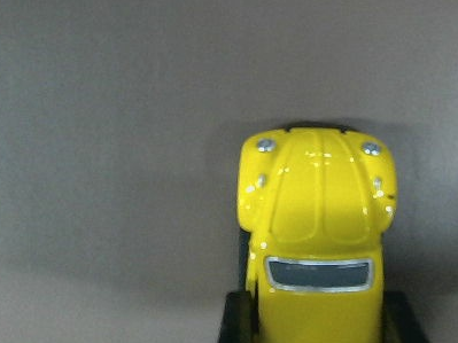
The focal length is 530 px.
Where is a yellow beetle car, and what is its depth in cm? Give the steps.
Position in the image: (316, 186)
Endpoints: (247, 263), (382, 263)
Size in the image = 382 − 247 = 135 px
Physical size ≈ 3.7 cm
Depth = focal length × physical size ÷ size in the image = 530 × 3.7 ÷ 135 = 14.5 cm
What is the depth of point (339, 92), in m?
0.18
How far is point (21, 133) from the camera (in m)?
0.18
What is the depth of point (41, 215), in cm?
18.1
